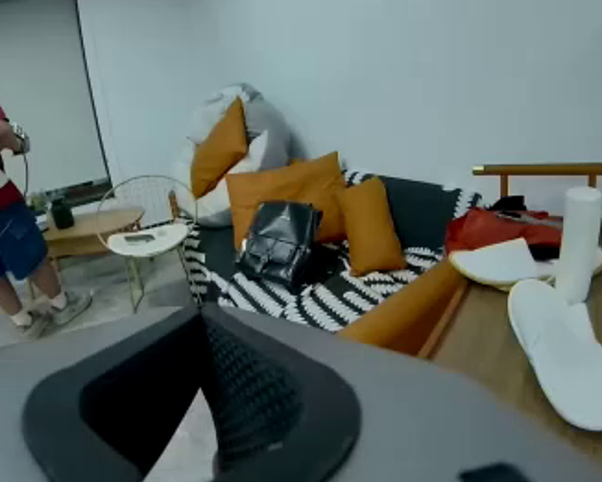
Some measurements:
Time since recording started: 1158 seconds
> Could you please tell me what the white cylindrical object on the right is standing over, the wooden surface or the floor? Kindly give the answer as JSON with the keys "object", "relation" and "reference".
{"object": "white cylindrical object", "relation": "over", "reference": "wooden surface"}
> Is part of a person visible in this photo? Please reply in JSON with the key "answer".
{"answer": "yes"}
> Estimate how far from the lens the spot at (0, 141) is. Measure in meters. No need to be exact. Tell me briefly.
0.69 m or so.
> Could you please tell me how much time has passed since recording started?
1158 seconds have passed since recording started.
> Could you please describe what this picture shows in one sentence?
It shows a room with a seating area covered in cushions and black-and-white patterned fabric, a small round table and chair, a partly visible person on the left, and white objects on a wooden surface on the right.
> What's the depth to the spot at (8, 228)? Measure in meters. No need to be exact. Answer in a sentence.
It's 0.86 m away.
> camera to the spot at (349, 316) distance pls
Measure in meters. No need to be exact. Tell me briefly.
0.87 m, roughly.
> Between the point at (283, 242) and the spot at (220, 216), which is nearer the lens? Tell me briefly.
Looks like the point at (283, 242).
